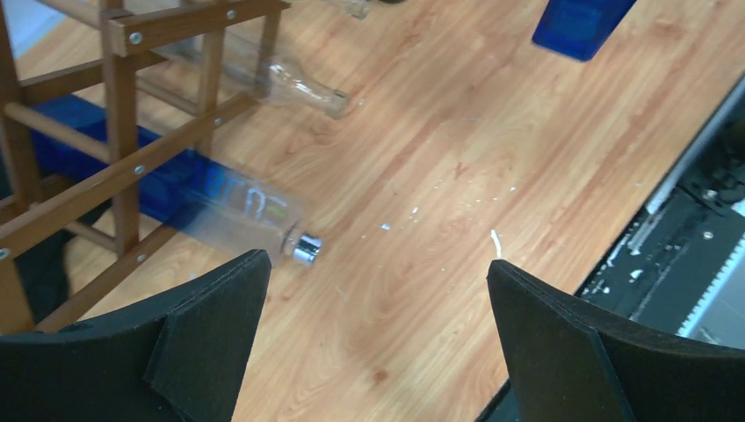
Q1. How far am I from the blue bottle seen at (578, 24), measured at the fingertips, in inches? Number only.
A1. 12.4

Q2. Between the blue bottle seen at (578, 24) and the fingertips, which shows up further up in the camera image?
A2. the blue bottle seen at (578, 24)

